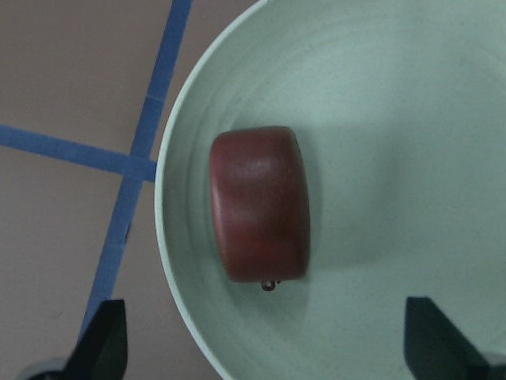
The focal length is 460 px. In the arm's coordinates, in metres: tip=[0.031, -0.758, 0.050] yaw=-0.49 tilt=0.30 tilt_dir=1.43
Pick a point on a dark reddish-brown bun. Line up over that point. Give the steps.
Dark reddish-brown bun: at (262, 203)
Going straight down, the gripper lands at: (265, 295)
Error right in the image: about 0.001 m
Error up in the image: about 0.037 m
Image right, in the arm's axes = (cos(yaw), sin(yaw)) = (cos(-0.49), sin(-0.49)) = (0.882, -0.471)
Image up, in the arm's axes = (-sin(yaw), cos(yaw)) = (0.471, 0.882)
Move = error right * image right + error up * image up = 0.001 * (0.882, -0.471) + 0.037 * (0.471, 0.882) = (0.018, 0.032) m
New position = tip + move = (0.031, -0.758) + (0.018, 0.032) = (0.049, -0.726) m
Length of the move = sqrt(0.018^2 + 0.032^2) = 0.037 m
Lined up to begin with (within 0.02 m)? 0.037 >= 0.02, so no
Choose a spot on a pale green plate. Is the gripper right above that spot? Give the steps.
Pale green plate: at (421, 104)
Going straight down, the gripper lands at: (265, 295)
Error right in the image: about 0.072 m
Error up in the image: about 0.080 m
Image right, in the arm's axes = (cos(yaw), sin(yaw)) = (cos(-0.49), sin(-0.49)) = (0.882, -0.471)
Image up, in the arm's axes = (-sin(yaw), cos(yaw)) = (0.471, 0.882)
Move = error right * image right + error up * image up = 0.072 * (0.882, -0.471) + 0.080 * (0.471, 0.882) = (0.101, 0.037) m
New position = tip + move = (0.031, -0.758) + (0.101, 0.037) = (0.132, -0.721) m
Length of the move = sqrt(0.101^2 + 0.037^2) = 0.108 m
Lined up (within 0.02 m)? 0.108 >= 0.02, so no
